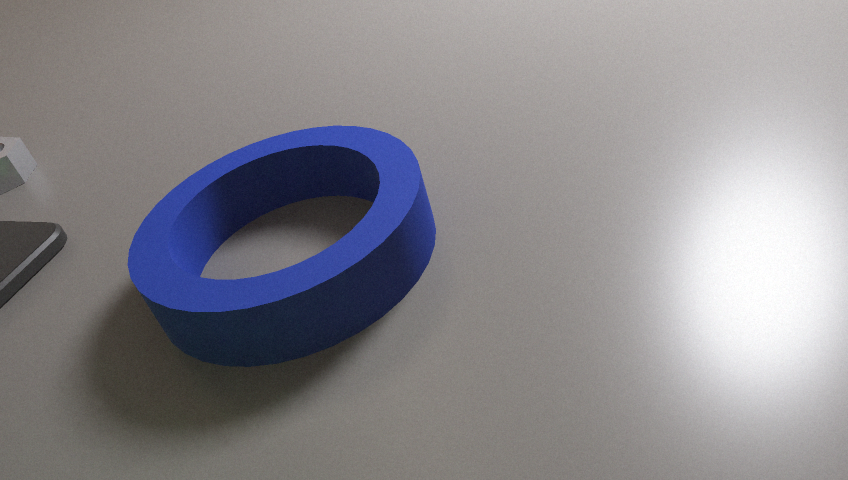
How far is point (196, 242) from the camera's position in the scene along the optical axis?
27.1 centimetres

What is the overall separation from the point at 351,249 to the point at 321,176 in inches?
2.96

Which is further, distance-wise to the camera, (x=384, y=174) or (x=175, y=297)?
(x=384, y=174)

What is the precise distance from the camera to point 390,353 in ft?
0.709

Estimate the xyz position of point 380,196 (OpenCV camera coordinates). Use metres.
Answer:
(-0.014, -0.014, 0.239)

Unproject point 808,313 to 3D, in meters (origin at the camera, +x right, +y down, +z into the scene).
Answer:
(0.102, 0.019, 0.192)

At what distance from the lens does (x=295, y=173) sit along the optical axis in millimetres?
288

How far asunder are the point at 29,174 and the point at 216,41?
154mm

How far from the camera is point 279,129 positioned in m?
0.352

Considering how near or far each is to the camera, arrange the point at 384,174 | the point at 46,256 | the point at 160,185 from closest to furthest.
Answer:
the point at 384,174 → the point at 46,256 → the point at 160,185

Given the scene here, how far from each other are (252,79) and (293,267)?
0.728ft

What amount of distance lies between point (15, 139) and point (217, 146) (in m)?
0.113

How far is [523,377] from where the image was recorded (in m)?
0.197

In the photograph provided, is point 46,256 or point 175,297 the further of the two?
point 46,256

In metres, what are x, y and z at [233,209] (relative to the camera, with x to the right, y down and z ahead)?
(-0.075, -0.012, 0.285)

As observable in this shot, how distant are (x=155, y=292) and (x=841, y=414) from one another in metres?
0.191

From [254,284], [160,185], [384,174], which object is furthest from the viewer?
[160,185]

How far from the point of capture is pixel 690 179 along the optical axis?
0.247 meters

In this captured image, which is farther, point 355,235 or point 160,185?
point 160,185

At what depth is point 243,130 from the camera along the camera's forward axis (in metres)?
0.360

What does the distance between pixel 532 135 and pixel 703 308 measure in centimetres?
11.6

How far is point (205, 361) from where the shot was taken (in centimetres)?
23.2

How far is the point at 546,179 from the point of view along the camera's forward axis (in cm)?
26.7
